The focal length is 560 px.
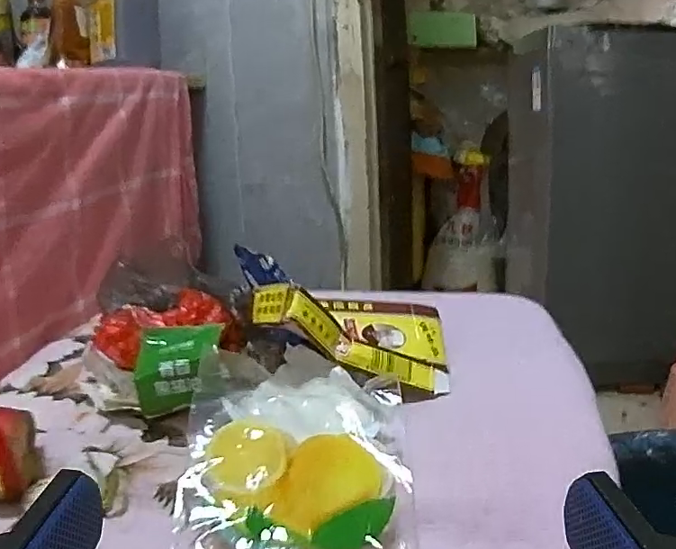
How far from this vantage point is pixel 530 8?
1787 millimetres

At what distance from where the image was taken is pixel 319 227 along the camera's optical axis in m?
0.853

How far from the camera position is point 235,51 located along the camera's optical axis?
792 millimetres

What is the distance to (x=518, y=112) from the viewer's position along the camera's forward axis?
1.351 meters

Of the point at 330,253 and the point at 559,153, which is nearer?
the point at 330,253

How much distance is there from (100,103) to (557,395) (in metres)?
0.528

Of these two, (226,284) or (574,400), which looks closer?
(574,400)

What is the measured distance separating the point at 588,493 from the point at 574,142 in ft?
3.676

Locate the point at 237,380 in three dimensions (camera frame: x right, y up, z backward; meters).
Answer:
(-0.055, -0.057, -0.294)

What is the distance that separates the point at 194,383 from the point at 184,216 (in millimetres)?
495

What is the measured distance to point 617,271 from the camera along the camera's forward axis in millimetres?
1131

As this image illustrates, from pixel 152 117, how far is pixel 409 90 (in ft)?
3.624

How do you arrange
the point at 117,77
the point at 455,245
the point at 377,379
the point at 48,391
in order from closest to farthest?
the point at 377,379 → the point at 48,391 → the point at 117,77 → the point at 455,245

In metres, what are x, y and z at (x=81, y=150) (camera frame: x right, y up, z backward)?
(-0.263, 0.131, -0.519)

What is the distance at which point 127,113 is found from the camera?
0.597 m

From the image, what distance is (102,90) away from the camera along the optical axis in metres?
0.549

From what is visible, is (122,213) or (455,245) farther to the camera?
(455,245)

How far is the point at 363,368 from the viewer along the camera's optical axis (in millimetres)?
331

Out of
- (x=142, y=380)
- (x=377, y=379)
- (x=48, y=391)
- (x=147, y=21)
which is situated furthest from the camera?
(x=147, y=21)

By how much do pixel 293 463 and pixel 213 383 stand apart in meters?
0.069

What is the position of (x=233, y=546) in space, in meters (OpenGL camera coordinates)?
(-0.045, -0.117, -0.215)

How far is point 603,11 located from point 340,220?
1453 millimetres

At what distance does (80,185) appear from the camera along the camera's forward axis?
0.520 metres
